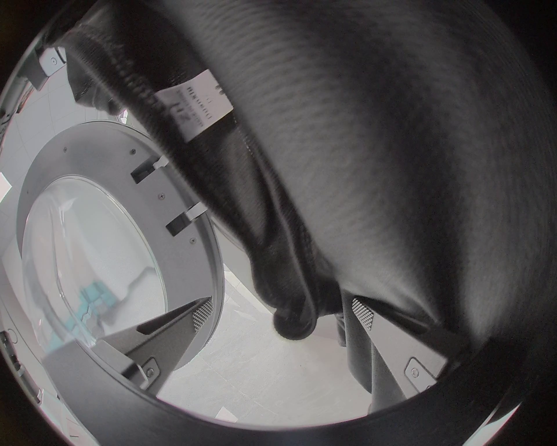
what's the real distance the surface at column 166, row 206 to the surface at column 141, row 250
Measure in cm. Roughly is fine.
Answer:
roughly 6 cm
Looking at this photo, what's the depth of the surface at column 241, row 340? Measure in cm. Roughly is fine.
Answer:
roughly 44 cm
what is distance of the surface at column 335, row 352 to the camera
Measure in cm. Roughly is fine.
Answer:
roughly 29 cm
Which is further off, the surface at column 176, row 225 or the surface at column 256, row 335?
Answer:
the surface at column 256, row 335
Work out how far the surface at column 166, row 206 is from the camera's viewpoint. Measure in cm. Roughly is fine.
Answer:
roughly 15 cm
Check whether the surface at column 187, row 290 lies at a greater depth than the surface at column 141, row 250. Answer yes or no.
Answer:
yes
Compute the norm of the vector from the surface at column 256, row 335 to the surface at column 187, row 290. Measure in cm. Roughly is fine.
Answer:
roughly 40 cm
